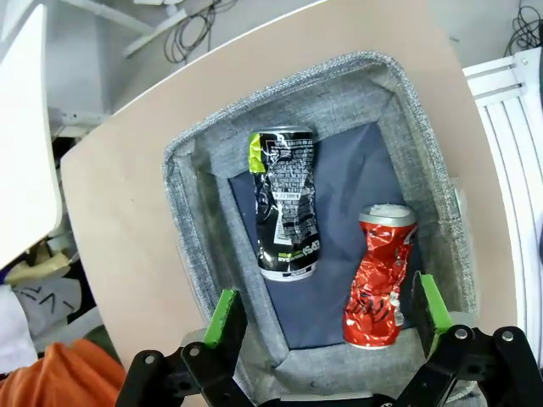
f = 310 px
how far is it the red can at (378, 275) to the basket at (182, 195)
Close to 18.8 centimeters.
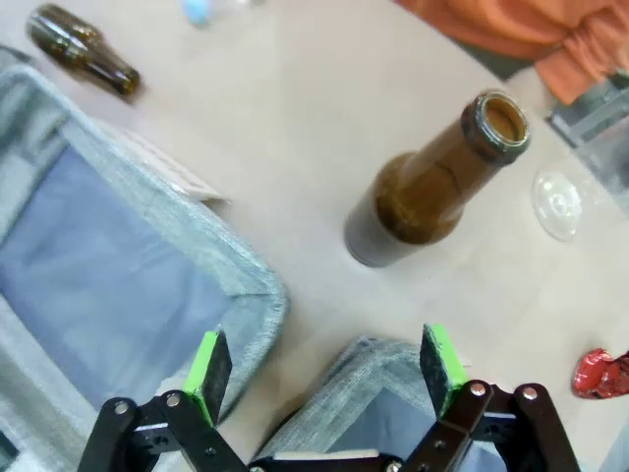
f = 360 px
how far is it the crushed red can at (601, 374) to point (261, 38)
Close to 49.4 centimeters.
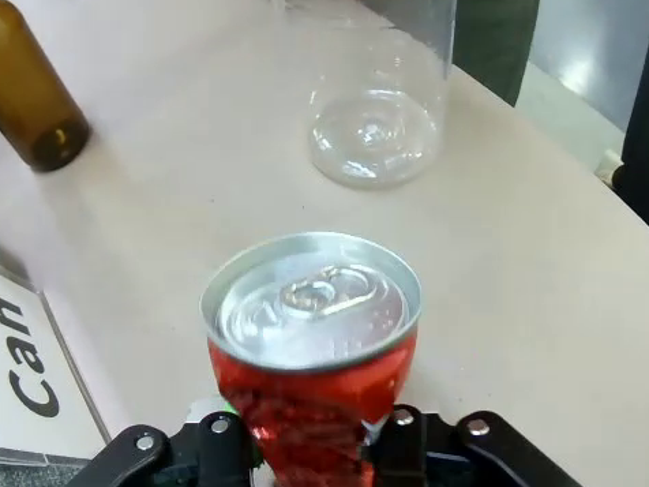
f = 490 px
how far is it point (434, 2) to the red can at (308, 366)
Close to 16.4 centimeters.
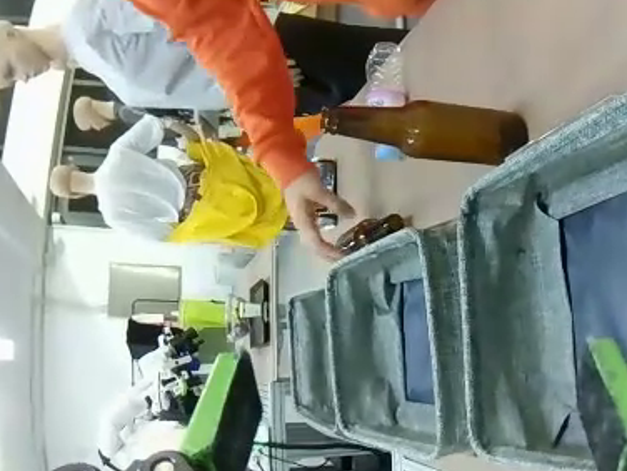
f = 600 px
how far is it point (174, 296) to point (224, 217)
Close to 357.3 centimeters.
